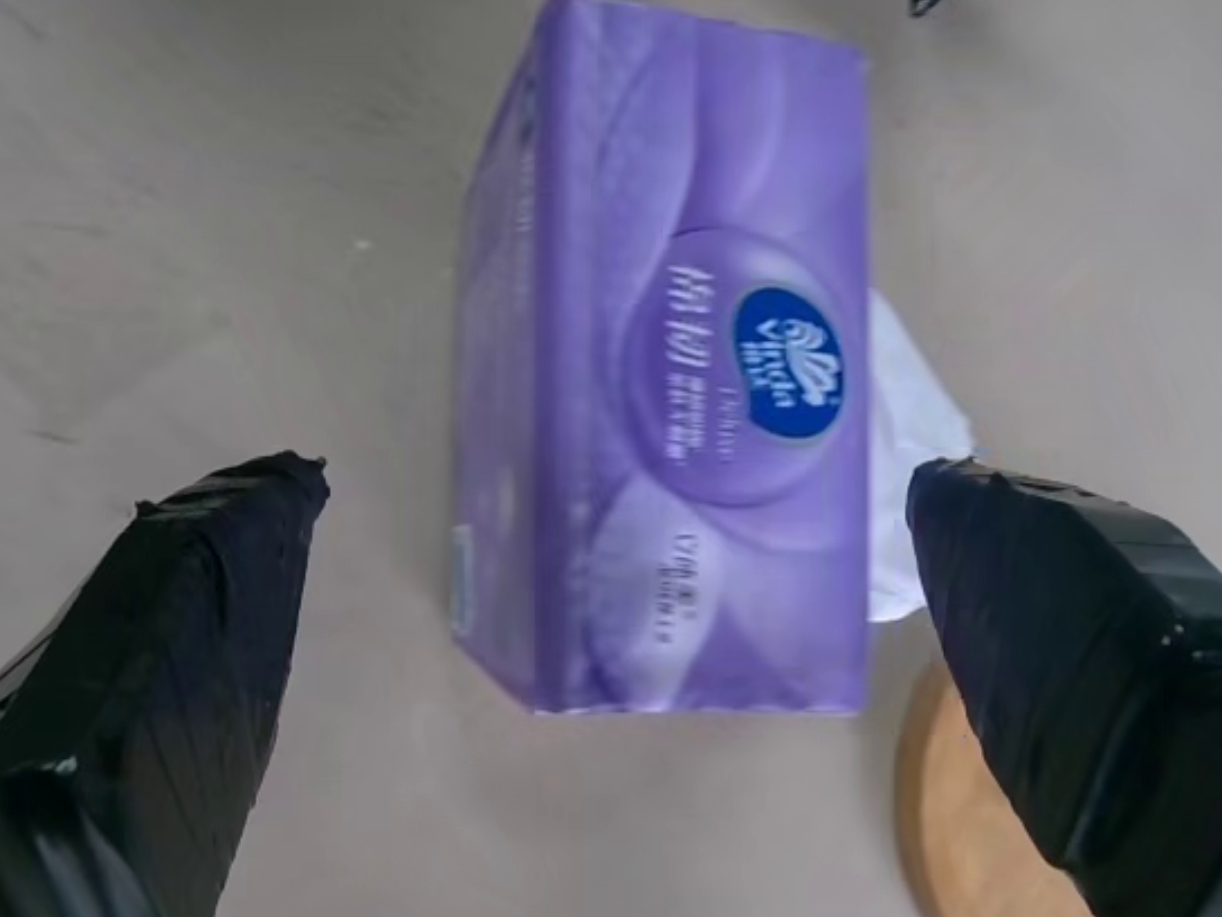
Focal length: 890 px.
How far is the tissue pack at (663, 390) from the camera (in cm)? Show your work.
Physical size ≈ 11.7 cm
Endpoints: (656, 709), (673, 12)
Apparent size = √((673 - 656)² + (709 - 12)²) = 697 px
Distance from the camera = focal length × physical size / apparent size = 890 × 11.7 / 697 = 14.9 cm
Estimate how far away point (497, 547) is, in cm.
17.2
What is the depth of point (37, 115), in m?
0.220
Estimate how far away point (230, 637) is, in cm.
7.4
